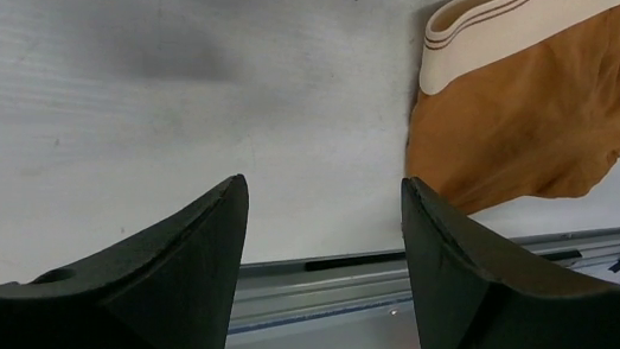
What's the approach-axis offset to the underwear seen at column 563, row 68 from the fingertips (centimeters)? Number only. 10.2
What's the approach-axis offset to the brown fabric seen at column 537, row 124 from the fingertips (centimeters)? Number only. 10.2
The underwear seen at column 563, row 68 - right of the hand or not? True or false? True.
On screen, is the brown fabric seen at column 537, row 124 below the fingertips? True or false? False.
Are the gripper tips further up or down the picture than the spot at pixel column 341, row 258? Up.
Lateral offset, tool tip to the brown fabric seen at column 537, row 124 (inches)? 4.8 to the right
